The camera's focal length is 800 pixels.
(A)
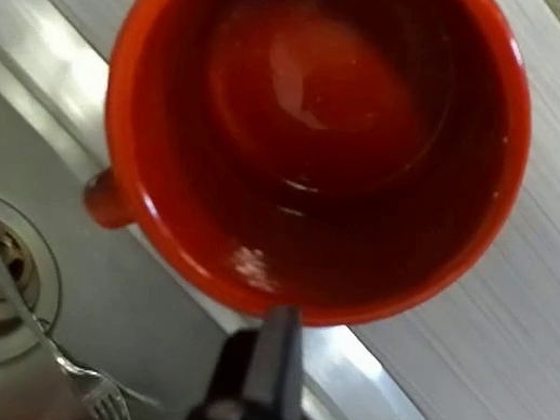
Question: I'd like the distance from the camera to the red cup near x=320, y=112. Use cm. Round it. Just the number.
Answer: 25

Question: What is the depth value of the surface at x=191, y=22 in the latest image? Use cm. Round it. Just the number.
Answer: 20

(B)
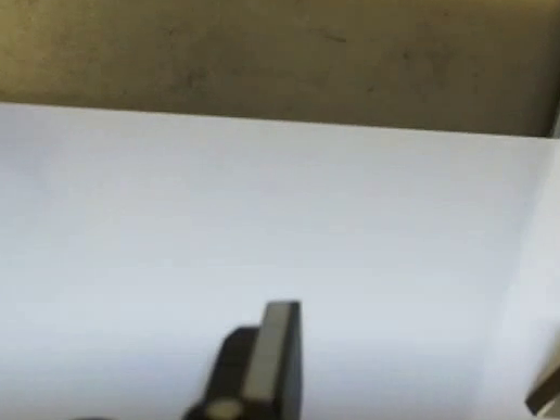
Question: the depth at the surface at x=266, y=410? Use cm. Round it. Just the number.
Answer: 12

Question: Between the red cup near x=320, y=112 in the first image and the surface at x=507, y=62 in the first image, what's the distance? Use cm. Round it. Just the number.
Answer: 10

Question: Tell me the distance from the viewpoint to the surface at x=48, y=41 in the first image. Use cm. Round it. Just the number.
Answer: 25

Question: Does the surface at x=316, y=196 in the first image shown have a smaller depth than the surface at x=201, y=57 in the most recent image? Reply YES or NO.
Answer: YES

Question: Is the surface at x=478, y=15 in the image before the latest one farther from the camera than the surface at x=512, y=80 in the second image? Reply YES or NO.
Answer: NO

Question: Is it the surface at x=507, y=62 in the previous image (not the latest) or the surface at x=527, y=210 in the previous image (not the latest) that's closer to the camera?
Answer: surface at x=507, y=62 in the previous image (not the latest)

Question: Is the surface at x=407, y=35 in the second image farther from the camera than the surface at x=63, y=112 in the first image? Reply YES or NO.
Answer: YES

